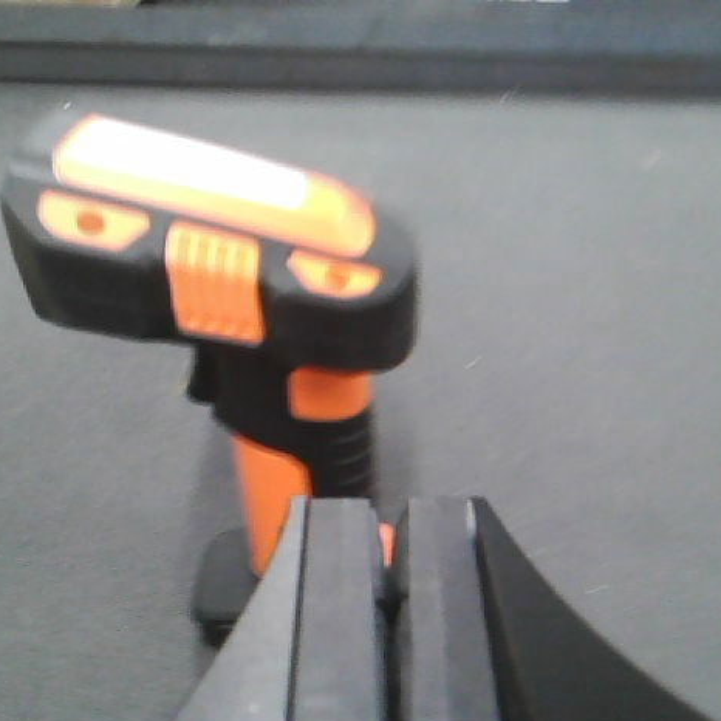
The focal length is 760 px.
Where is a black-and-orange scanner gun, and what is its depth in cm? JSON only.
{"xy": [149, 232], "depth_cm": 17.7}
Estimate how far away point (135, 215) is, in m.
0.18
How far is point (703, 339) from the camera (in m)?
0.43
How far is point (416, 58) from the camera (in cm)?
77.3
